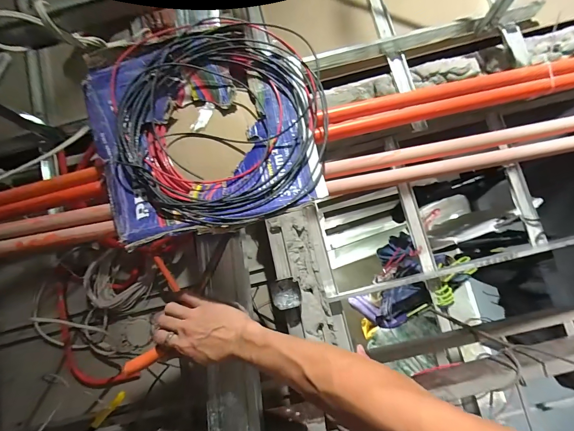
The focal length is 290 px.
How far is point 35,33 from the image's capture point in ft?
2.225

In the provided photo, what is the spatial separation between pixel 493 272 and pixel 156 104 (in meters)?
1.522

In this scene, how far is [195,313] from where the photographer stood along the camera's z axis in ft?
1.433

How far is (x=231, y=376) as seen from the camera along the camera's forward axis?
1.513 feet

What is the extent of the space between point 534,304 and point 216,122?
4.724ft

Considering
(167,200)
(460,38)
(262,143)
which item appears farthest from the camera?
(460,38)

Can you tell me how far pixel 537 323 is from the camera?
830 mm

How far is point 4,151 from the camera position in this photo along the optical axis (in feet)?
3.811

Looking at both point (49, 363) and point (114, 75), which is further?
point (49, 363)

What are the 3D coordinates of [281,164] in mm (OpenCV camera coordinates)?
(-9, -77, 442)

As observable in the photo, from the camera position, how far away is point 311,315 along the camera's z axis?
38.48 inches

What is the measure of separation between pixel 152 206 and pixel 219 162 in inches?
4.69

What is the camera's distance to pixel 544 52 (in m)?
1.034

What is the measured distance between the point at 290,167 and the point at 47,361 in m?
1.509

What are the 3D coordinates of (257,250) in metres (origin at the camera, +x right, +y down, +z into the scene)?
(-0.122, 0.143, 1.199)

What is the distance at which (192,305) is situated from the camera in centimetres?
44.4

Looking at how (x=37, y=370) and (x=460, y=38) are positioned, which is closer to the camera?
(x=460, y=38)

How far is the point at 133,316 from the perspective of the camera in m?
1.232

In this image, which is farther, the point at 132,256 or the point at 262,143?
the point at 132,256

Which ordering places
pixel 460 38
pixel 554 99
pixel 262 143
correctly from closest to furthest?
pixel 262 143 → pixel 460 38 → pixel 554 99

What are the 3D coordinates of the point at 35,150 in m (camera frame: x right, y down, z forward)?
(-0.972, -0.249, 1.128)

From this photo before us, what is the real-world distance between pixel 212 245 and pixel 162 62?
0.311 m

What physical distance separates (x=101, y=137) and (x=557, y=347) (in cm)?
81.6
